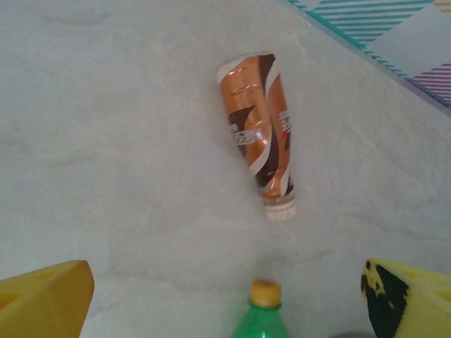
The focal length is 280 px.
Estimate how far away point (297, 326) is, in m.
0.311
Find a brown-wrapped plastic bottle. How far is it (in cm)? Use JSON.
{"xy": [259, 148], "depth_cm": 25.8}
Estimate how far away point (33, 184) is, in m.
0.245
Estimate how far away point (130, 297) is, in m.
0.263
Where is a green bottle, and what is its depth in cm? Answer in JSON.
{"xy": [264, 313], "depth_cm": 26.0}
